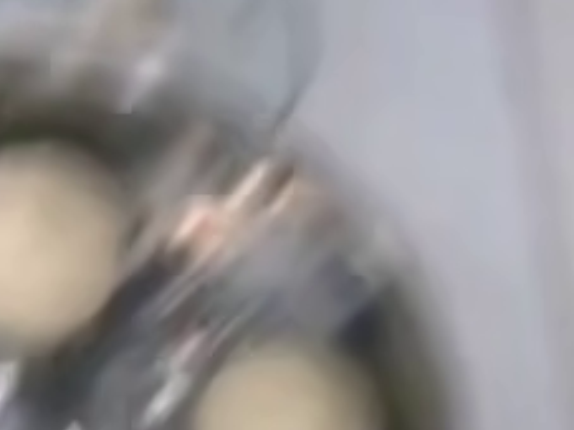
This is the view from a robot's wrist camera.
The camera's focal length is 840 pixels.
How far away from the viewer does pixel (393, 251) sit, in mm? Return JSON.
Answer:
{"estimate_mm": 332}
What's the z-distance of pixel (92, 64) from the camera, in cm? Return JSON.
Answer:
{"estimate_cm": 34.6}
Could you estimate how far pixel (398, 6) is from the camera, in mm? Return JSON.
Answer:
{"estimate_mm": 693}
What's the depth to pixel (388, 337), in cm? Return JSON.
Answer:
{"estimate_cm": 33.1}
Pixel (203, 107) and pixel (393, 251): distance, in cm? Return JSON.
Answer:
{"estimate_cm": 9.6}
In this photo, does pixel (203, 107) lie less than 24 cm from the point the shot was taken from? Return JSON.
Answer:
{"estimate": false}
